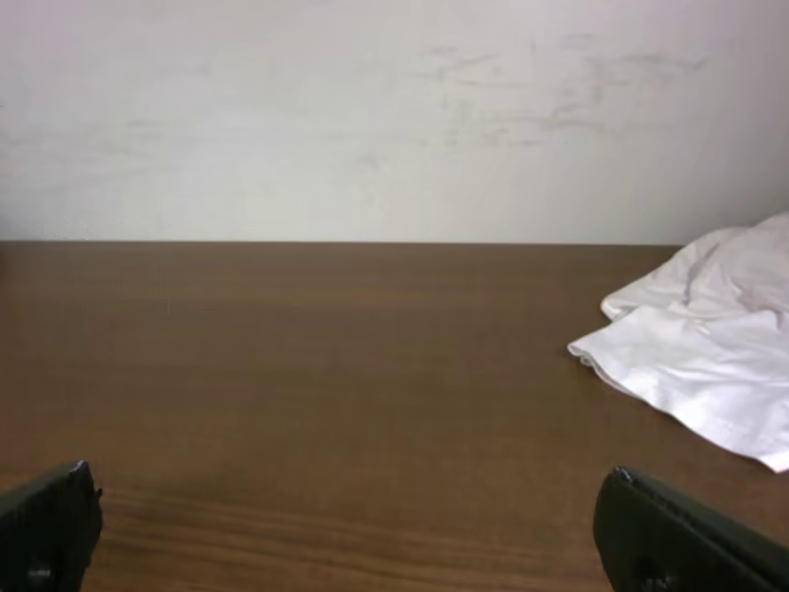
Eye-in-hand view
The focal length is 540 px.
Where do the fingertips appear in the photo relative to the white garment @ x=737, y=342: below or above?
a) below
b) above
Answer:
a)
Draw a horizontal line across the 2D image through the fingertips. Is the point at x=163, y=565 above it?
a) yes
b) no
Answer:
b)
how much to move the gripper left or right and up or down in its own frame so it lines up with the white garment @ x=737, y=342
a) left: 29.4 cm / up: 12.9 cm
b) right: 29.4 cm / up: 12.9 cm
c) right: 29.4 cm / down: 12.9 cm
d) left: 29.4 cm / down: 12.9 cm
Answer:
c)
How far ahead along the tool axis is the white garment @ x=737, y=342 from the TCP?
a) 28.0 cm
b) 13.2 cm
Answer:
a)
